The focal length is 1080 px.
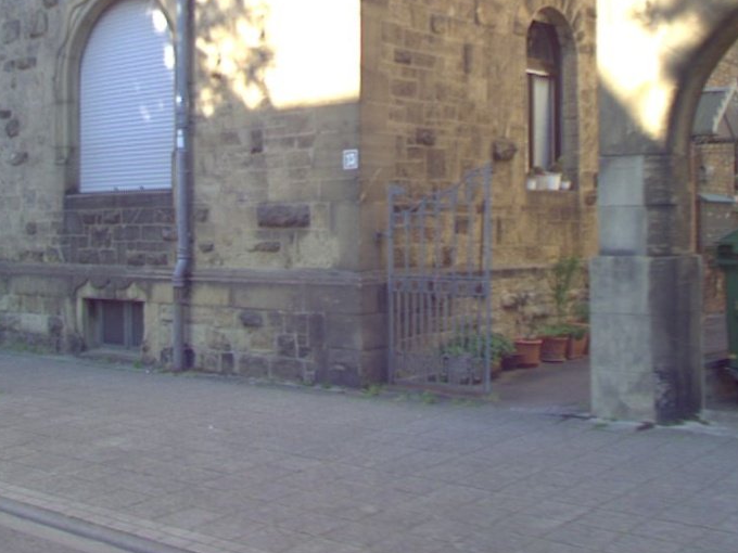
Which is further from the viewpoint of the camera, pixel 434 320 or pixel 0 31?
pixel 0 31

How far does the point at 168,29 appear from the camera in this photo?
434 inches

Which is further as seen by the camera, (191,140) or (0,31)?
(0,31)

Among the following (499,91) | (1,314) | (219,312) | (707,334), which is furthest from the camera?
(1,314)

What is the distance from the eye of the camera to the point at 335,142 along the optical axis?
950 centimetres

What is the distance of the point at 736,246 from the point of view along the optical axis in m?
8.42

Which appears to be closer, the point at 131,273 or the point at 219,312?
the point at 219,312

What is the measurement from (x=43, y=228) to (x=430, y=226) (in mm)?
4729

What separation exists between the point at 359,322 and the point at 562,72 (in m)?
4.89

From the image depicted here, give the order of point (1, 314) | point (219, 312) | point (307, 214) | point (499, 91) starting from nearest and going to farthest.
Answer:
point (307, 214), point (219, 312), point (499, 91), point (1, 314)

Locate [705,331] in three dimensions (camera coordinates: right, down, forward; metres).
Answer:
(2.45, 0.38, 8.16)

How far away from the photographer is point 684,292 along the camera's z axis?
7.80 m

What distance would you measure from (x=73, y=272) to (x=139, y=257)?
109 cm

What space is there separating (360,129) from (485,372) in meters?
2.30

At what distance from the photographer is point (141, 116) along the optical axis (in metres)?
11.4

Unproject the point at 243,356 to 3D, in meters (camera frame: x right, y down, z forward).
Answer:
(-1.19, 0.73, 10.17)

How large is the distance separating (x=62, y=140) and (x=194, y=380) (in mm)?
3444

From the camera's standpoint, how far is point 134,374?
10806 mm

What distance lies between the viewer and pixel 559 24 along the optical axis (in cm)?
1248

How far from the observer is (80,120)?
1204cm

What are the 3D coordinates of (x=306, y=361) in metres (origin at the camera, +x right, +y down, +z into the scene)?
(-0.57, 0.73, 9.70)

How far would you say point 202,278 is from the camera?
34.5 ft

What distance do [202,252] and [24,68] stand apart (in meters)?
3.65
